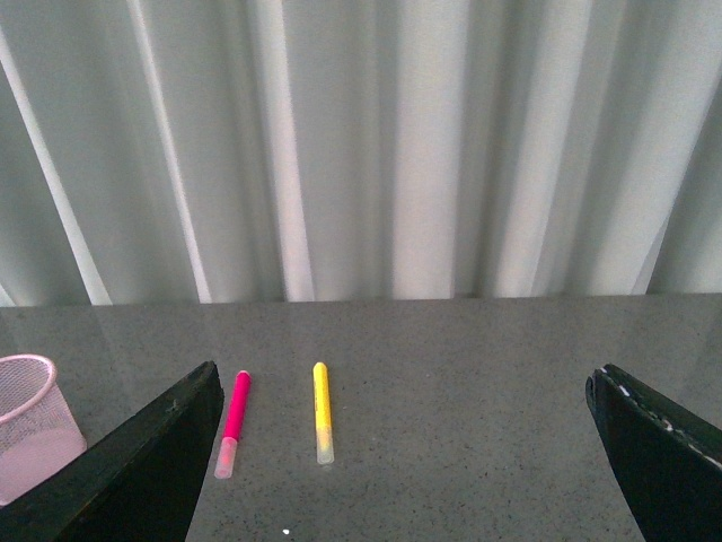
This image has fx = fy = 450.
Give me the in-plane correction for aiming the gripper at the pink pen. (in inches) Leave out the unit. Use signs: + is right and down. -5.3, 11.1
How far off is the pink pen from whoever took this picture in inches? Leave out the unit. 17.2
